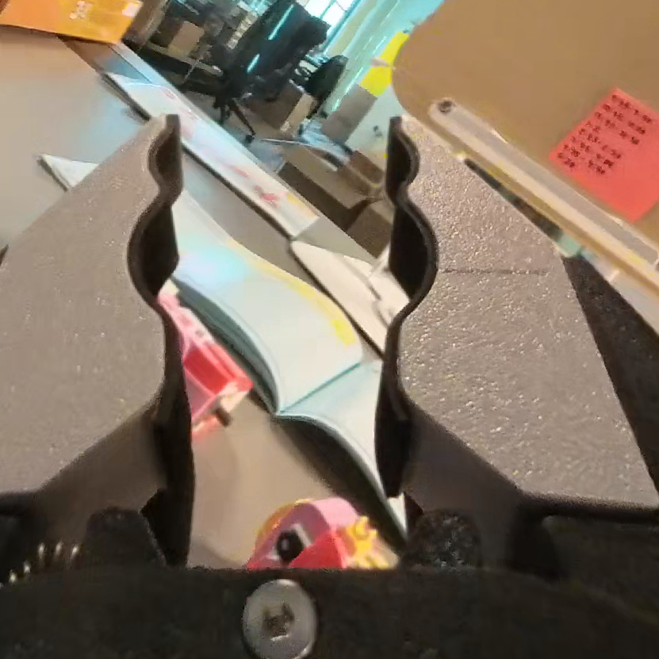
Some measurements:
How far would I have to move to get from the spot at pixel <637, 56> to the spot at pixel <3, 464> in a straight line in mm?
~536 millimeters
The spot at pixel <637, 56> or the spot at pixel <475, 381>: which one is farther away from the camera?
Looks like the spot at pixel <637, 56>.
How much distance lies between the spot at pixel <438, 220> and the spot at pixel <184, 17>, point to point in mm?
It comes to 4721 millimeters.
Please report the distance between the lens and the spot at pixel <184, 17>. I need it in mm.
Roughly 4140 millimeters from the viewpoint.
